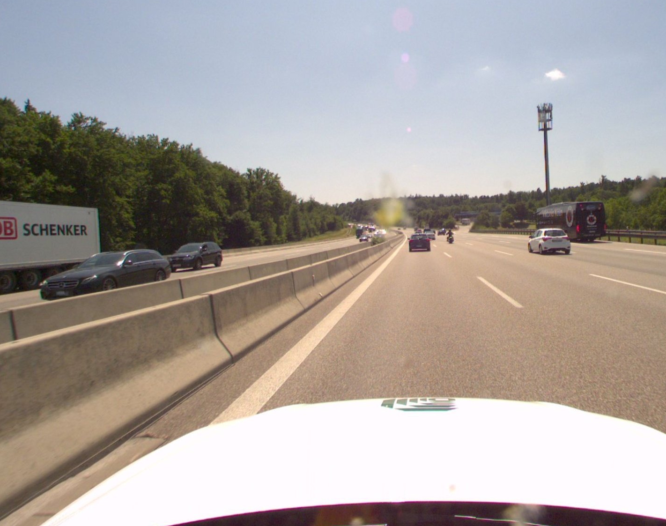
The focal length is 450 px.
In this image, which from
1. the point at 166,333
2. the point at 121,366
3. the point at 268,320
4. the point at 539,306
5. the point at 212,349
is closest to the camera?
the point at 121,366

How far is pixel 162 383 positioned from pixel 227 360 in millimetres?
1147

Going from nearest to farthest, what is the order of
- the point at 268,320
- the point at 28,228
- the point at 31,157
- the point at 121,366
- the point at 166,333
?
the point at 121,366 → the point at 166,333 → the point at 268,320 → the point at 28,228 → the point at 31,157

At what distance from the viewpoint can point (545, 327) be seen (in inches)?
276

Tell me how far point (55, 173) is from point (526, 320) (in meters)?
70.7

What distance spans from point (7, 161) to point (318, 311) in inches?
2731

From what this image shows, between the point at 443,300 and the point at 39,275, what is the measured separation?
20.9 m

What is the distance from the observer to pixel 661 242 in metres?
30.7

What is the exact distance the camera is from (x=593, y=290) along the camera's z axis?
10.9 meters

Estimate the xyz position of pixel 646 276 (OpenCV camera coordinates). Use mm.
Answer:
(10215, 476, 13295)

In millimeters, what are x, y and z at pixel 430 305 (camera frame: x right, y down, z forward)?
(2209, 918, 9847)

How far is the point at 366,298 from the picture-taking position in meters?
11.6

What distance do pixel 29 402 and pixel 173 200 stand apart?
84378 millimetres

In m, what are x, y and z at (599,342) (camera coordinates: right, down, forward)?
(3.72, 1.10, 5.87)

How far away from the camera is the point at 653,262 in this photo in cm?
1817

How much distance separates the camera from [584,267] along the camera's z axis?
56.9 ft

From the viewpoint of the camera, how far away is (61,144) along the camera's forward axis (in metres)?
66.9

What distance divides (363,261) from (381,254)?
1029 centimetres

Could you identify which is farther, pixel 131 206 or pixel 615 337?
pixel 131 206

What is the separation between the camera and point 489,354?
5.70 meters

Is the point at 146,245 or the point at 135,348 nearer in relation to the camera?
the point at 135,348

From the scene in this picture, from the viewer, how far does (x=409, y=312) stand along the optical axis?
358 inches

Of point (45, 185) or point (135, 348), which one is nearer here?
point (135, 348)
